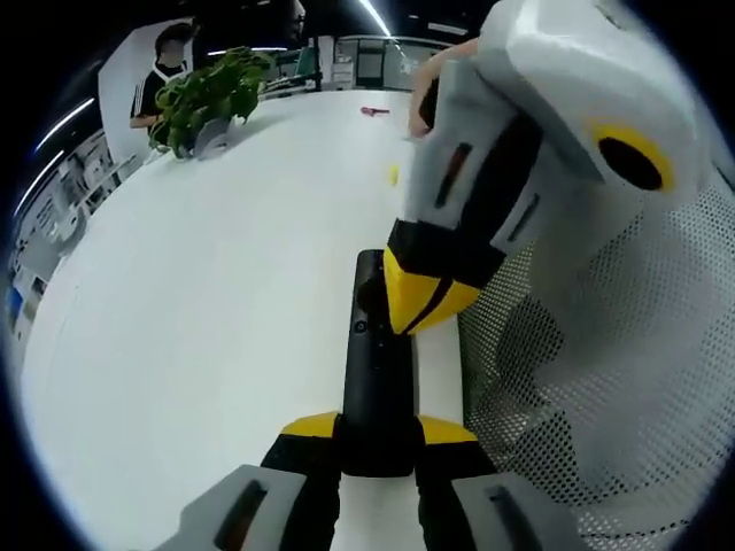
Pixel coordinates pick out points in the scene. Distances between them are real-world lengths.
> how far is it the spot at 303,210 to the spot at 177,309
approx. 16.3 cm
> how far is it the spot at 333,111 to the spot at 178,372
approx. 74.8 cm
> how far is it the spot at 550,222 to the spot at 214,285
approx. 24.8 cm
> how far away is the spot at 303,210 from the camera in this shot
approx. 23.8 cm
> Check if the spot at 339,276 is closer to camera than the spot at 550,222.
nope
